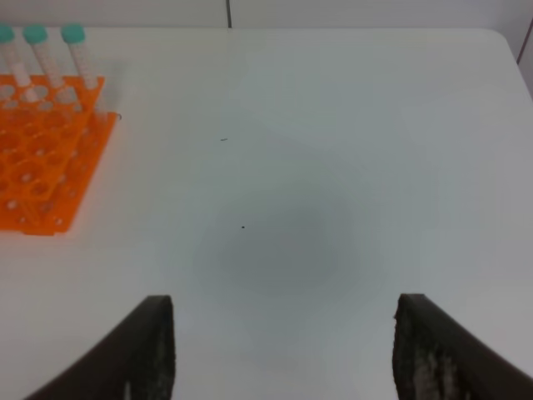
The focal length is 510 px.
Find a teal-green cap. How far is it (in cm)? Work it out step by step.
Position in the image: (72, 33)
Opposite edges: (62, 34), (84, 34)
Size in pixels = 84 − 62 = 22 px
Actual size ≈ 2.0 cm
Depth = focal length × actual size ÷ size in pixels = 510 × 2.0 ÷ 22 = 46.4 cm
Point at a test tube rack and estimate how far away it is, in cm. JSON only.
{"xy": [52, 141], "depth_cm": 46.0}
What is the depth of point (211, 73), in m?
0.614
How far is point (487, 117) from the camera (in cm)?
55.7
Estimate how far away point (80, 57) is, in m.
0.488
